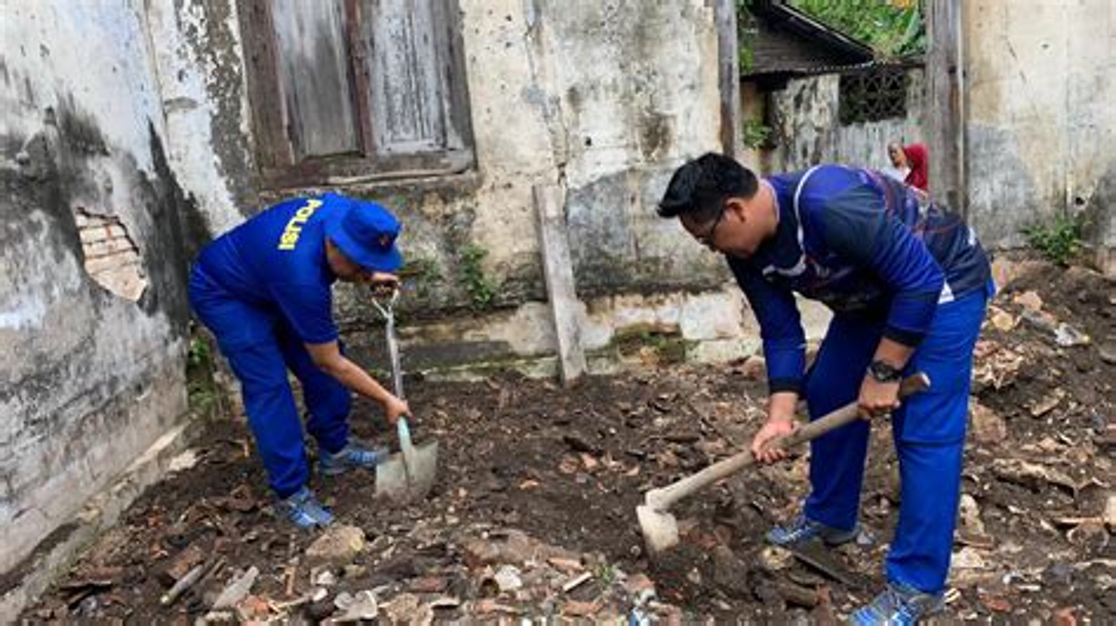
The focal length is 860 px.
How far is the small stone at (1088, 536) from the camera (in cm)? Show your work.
Edge pixels: (1065, 536), (1112, 536)
Actual size ≈ 20.0 cm
Size in the image = 1112 - 1065 = 47 px
Depth = focal length × actual size / size in the image = 860 × 20.0 / 47 = 366.0 cm
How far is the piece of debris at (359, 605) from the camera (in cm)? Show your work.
Edge pixels: (334, 602), (378, 602)
Actual size ≈ 15.3 cm
Size in the image = 378 - 334 = 44 px
Depth = focal length × actual size / size in the image = 860 × 15.3 / 44 = 299.0 cm
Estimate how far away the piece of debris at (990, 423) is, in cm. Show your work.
Edge pixels: (980, 402), (980, 442)
Actual size ≈ 21.8 cm
Size in the image = 442 - 402 = 40 px
Depth = focal length × actual size / size in the image = 860 × 21.8 / 40 = 468.7 cm
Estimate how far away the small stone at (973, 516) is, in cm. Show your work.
Edge pixels: (964, 493), (976, 533)
Actual size ≈ 18.5 cm
Size in the image = √((976 - 964)² + (533 - 493)²) = 42 px
Depth = focal length × actual size / size in the image = 860 × 18.5 / 42 = 378.8 cm
